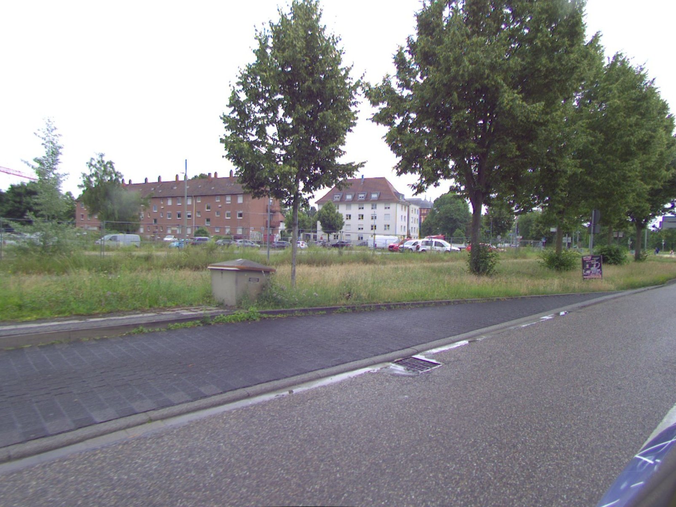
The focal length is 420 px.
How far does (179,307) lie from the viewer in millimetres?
7967

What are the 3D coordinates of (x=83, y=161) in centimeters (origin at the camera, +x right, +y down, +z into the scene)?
(-3638, -1263, 5773)

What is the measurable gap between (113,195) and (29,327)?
6138 cm

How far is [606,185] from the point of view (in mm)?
22255

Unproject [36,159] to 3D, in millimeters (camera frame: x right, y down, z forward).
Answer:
(-12125, -3633, 16066)

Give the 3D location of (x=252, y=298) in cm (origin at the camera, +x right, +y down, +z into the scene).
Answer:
(-175, 87, 843)

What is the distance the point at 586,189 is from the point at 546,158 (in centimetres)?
629

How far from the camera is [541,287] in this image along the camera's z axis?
46.5ft

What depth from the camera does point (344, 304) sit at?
900cm

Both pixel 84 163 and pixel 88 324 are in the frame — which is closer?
pixel 88 324

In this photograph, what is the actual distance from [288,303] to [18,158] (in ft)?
45.0

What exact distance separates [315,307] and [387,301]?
2.06 meters

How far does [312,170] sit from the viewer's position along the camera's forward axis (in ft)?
37.9

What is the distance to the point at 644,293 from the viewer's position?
48.9 ft

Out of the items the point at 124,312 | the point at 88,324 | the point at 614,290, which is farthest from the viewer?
the point at 614,290

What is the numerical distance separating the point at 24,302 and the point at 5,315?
0.59m

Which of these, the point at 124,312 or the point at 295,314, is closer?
the point at 124,312

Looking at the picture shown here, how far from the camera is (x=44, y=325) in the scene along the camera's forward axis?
19.2 feet

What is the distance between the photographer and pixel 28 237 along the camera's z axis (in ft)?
51.2

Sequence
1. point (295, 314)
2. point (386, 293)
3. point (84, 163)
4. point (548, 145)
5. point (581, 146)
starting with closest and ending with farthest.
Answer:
1. point (295, 314)
2. point (386, 293)
3. point (548, 145)
4. point (581, 146)
5. point (84, 163)

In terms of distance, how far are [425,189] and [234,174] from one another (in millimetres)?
11662

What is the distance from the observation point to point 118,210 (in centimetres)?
6142
